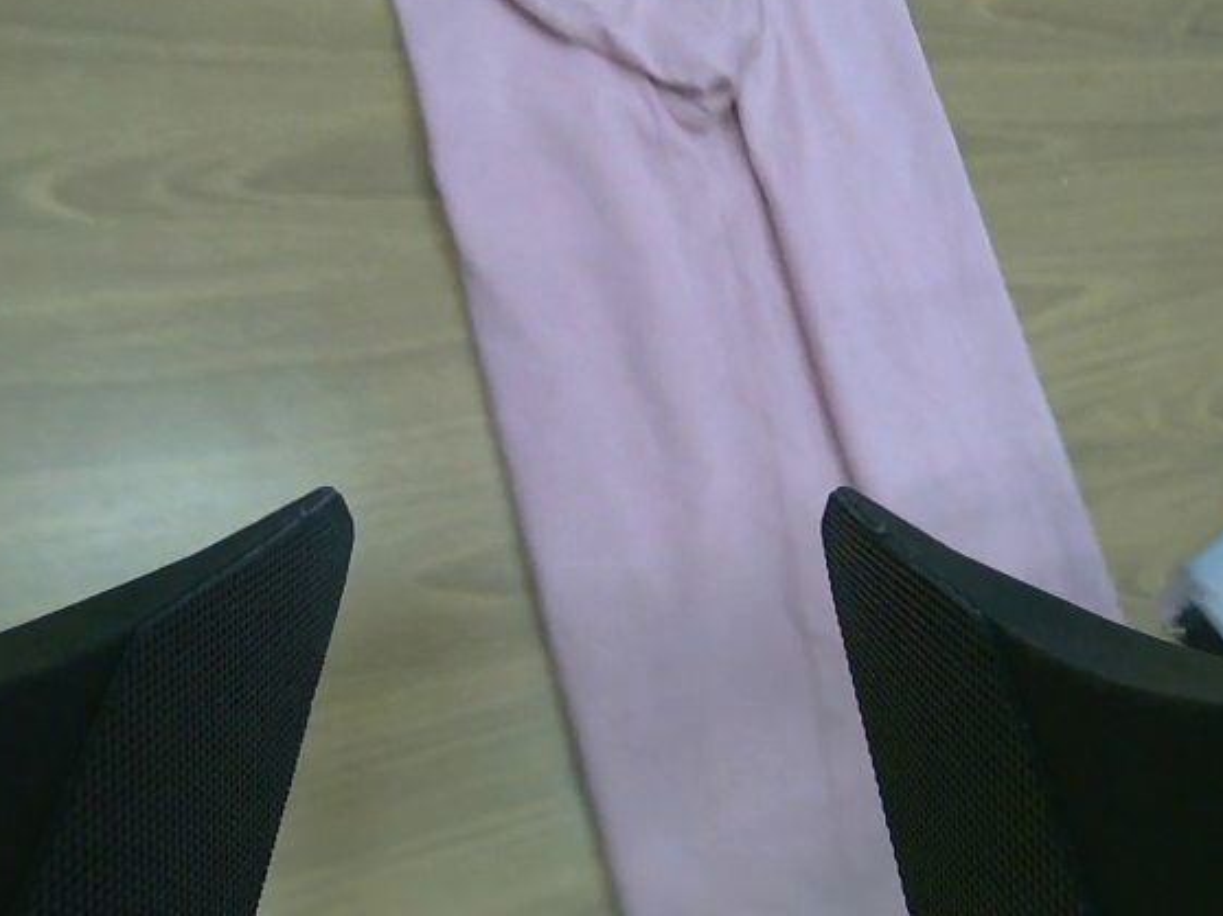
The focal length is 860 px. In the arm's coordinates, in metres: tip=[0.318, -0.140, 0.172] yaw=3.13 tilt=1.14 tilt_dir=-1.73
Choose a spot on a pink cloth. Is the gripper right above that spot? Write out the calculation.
Pink cloth: at (739, 307)
Where the gripper would land: (460, 558)
Gap right in the image ≈ 0.105 m
Gap up in the image ≈ 0.099 m
Image right, in the arm's axes = (cos(yaw), sin(yaw)) = (cos(3.13), sin(3.13)) = (-1.000, 0.012)
Image up, in the arm's axes = (-sin(yaw), cos(yaw)) = (-0.012, -1.000)
Move = gap right × image right + gap up × image up = 0.105 × (-1.000, 0.012) + 0.099 × (-0.012, -1.000) = (-0.106, -0.098) m
Goal = tip + move = (0.318, -0.140) + (-0.106, -0.098) = (0.212, -0.238) m
Length of the move = √((-0.106)² + (-0.098)²) = 0.144 m
Lined up (within 0.02 m)? 0.144 ≥ 0.02, so no
